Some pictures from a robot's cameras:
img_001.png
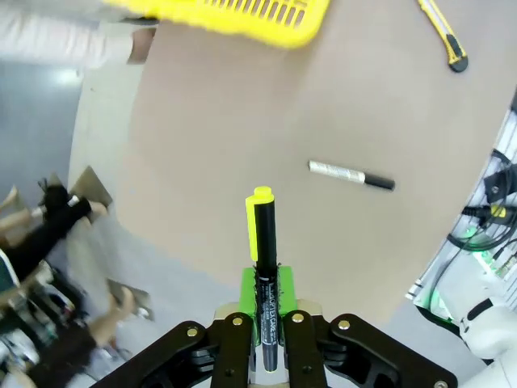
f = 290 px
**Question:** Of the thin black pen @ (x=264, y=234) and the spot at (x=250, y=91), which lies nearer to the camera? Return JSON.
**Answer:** {"value": "thin black pen @ (x=264, y=234)"}

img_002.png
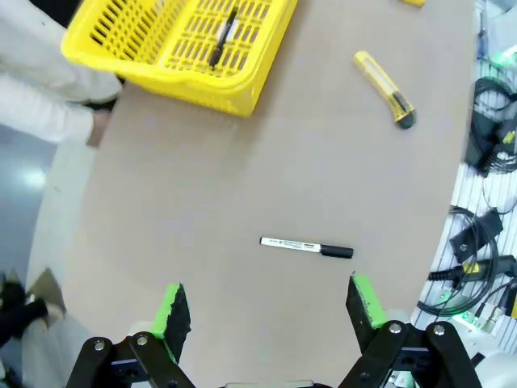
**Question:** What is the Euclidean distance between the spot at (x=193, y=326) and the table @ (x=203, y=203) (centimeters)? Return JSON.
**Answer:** {"value_cm": 19.9}

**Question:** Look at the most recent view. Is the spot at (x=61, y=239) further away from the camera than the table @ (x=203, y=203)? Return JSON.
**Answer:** {"value": true}

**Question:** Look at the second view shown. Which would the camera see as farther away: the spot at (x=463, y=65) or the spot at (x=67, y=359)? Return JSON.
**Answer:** {"value": "spot at (x=67, y=359)"}

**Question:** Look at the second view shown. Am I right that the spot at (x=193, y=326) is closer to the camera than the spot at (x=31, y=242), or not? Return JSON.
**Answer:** {"value": true}

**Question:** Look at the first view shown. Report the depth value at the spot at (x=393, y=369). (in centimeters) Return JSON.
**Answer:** {"value_cm": 7.4}

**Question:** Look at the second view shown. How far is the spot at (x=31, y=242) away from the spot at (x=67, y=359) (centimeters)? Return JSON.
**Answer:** {"value_cm": 78.5}

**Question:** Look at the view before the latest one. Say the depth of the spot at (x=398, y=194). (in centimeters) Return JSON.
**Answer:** {"value_cm": 42.8}

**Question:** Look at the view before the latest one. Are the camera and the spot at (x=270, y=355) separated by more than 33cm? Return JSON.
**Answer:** {"value": false}

